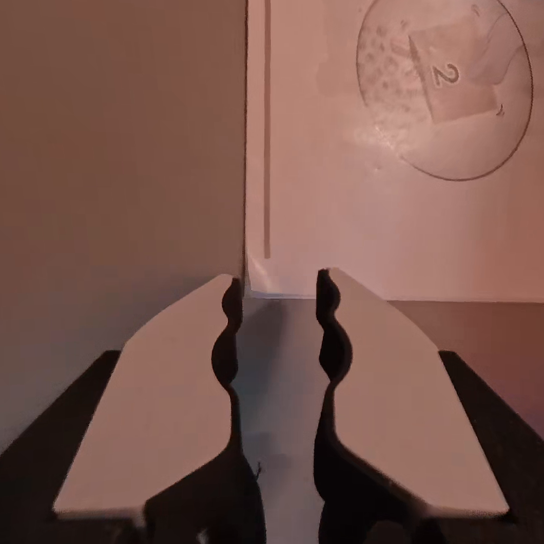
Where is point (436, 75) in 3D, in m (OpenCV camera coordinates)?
(0.072, -0.083, 0.186)

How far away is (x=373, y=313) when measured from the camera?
0.342ft

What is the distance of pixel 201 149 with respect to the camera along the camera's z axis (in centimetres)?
15.8

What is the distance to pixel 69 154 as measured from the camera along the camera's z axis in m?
0.15

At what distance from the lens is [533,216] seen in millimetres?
192

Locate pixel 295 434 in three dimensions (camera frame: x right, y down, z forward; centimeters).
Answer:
(0.9, 6.4, 15.5)

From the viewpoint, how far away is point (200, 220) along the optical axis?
15.5 cm

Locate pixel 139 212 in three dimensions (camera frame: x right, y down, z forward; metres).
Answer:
(-0.046, -0.019, 0.150)

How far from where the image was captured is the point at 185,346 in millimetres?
94

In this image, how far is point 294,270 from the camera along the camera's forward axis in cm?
16.2

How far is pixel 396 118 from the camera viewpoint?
17.9cm

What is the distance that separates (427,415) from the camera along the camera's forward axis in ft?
0.24
